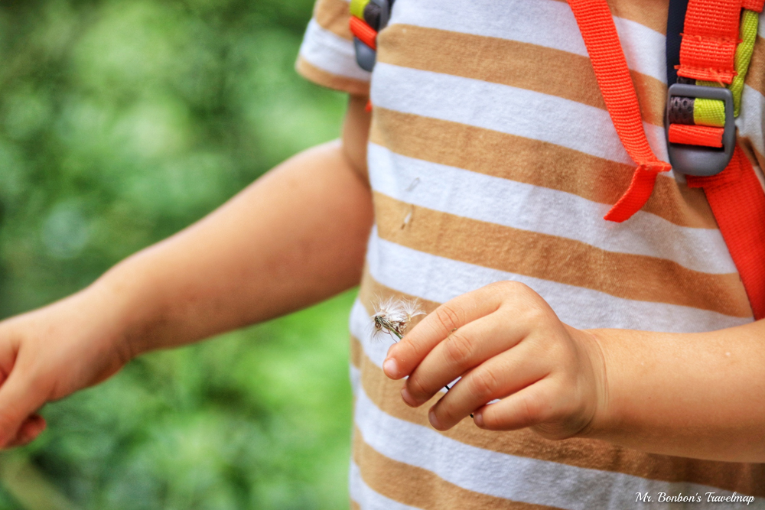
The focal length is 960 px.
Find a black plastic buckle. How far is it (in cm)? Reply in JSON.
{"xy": [696, 152], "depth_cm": 39.7}
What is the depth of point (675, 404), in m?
0.377
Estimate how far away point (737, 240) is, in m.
0.413
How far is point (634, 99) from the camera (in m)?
0.401
